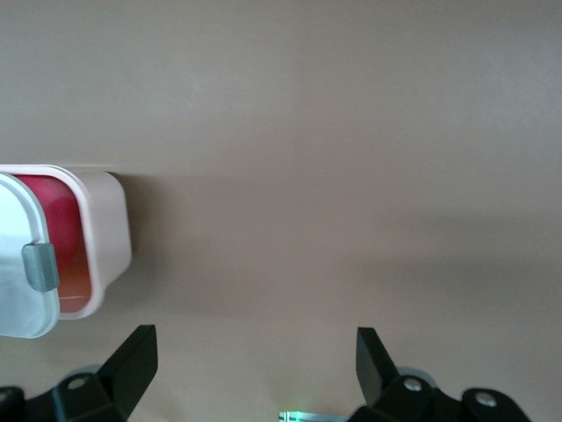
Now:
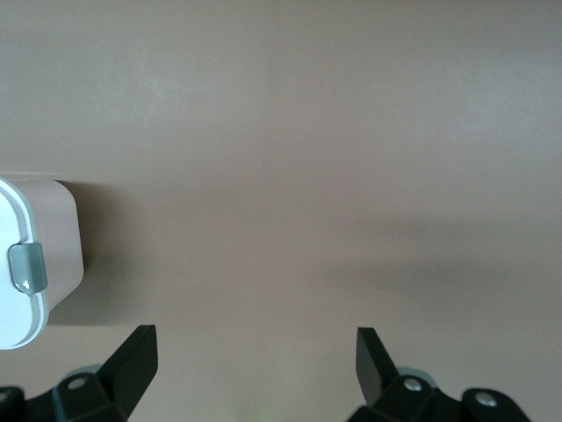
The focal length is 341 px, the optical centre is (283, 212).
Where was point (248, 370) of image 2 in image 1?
[283, 351]
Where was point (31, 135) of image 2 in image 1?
[84, 132]
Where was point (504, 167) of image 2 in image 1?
[542, 151]
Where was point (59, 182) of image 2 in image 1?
[111, 174]
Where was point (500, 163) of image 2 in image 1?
[538, 148]
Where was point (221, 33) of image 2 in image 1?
[255, 29]
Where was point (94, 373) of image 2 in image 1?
on the gripper
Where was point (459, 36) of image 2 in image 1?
[494, 18]
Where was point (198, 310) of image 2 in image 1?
[236, 294]
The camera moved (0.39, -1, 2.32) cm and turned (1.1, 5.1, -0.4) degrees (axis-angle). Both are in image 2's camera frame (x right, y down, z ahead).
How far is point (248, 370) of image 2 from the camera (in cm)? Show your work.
Match in image 1: (283, 351)
Lens distortion: small
With the camera's turn undone = (283, 351) rotated by (-1.1, -5.1, 0.4) degrees = (251, 359)
Parallax in y = 359 - 370 = -11 px
Pixels from centre = 359 - 212 = 147 px
Depth = (focal length * move down - pixels from centre * move ahead) / parallax = (341 * (-1) - 147 * 2.32) / (-11) = (-341 - 341.04) / (-11) = -682.04 / (-11) = 62.0 cm
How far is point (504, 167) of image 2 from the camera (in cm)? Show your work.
Match in image 1: (542, 151)
Lens distortion: small
With the camera's turn undone = (542, 151) rotated by (-1.1, -5.1, 0.4) degrees = (497, 163)
Parallax in x = 497 - 504 = -7 px, too small to triangulate
Depth by eye ~ 53.9 cm
